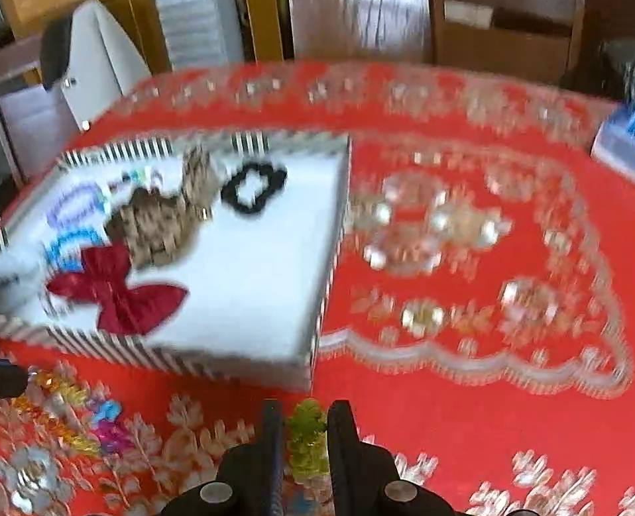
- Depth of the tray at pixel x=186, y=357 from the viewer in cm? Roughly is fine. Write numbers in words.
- twenty-two centimetres
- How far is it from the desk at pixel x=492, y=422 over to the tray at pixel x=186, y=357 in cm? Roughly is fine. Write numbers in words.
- eighteen centimetres
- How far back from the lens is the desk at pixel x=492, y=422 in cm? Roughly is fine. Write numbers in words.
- twenty-one centimetres
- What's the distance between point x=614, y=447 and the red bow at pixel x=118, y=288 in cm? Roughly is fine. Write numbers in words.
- thirty-five centimetres
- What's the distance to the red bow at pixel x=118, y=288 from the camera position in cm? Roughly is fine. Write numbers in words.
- twenty-seven centimetres
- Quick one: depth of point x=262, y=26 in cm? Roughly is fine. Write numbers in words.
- one hundred one centimetres
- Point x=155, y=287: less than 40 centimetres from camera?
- yep
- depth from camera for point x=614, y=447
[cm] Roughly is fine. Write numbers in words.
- nineteen centimetres
